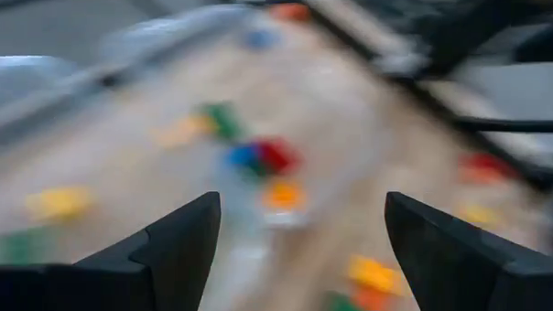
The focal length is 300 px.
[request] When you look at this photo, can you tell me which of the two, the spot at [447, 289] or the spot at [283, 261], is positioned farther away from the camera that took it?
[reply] the spot at [283, 261]
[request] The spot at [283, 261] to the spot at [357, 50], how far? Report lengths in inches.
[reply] 20.5 inches
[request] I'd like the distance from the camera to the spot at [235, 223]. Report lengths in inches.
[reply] 15.1 inches
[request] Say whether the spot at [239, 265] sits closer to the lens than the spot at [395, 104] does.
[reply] yes
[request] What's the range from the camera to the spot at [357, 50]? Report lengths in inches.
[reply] 27.0 inches
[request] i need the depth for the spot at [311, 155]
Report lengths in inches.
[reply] 18.9 inches
